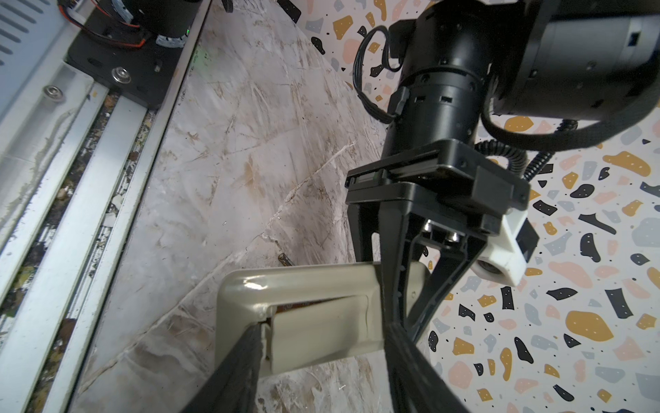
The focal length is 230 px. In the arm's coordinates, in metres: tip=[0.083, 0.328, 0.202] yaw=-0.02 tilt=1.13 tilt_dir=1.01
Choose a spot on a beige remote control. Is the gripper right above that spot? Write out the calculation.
Beige remote control: pixel (303, 279)
Spot straight below the gripper: (284, 333)
Gap right in the image ≈ 0.007 m
Gap up in the image ≈ 0.024 m
Image right, in the arm's axes = (cos(yaw), sin(yaw)) = (cos(-0.02), sin(-0.02)) = (1.000, -0.020)
Image up, in the arm's axes = (-sin(yaw), cos(yaw)) = (0.020, 1.000)
Move = gap right × image right + gap up × image up = 0.007 × (1.000, -0.020) + 0.024 × (0.020, 1.000) = (0.007, 0.024) m
New position = tip + move = (0.083, 0.328) + (0.007, 0.024) = (0.090, 0.352) m
Distance to move = √(0.007² + 0.024²) = 0.025 m
Lined up (within 0.02 m)? 0.025 ≥ 0.02, so no
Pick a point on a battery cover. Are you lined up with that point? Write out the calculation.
Battery cover: pixel (321, 332)
Spot straight below the gripper: (284, 333)
Gap right in the image ≈ 0.019 m
Gap up in the image ≈ 0.000 m
Image right, in the arm's axes = (cos(yaw), sin(yaw)) = (cos(-0.02), sin(-0.02)) = (1.000, -0.020)
Image up, in the arm's axes = (-sin(yaw), cos(yaw)) = (0.020, 1.000)
Move = gap right × image right + gap up × image up = 0.019 × (1.000, -0.020) + 0.000 × (0.020, 1.000) = (0.019, 0.000) m
New position = tip + move = (0.083, 0.328) + (0.019, 0.000) = (0.102, 0.328) m
Distance to move = √(0.019² + 0.000²) = 0.019 m
Lined up (within 0.02 m)? 0.019 < 0.02, so yes
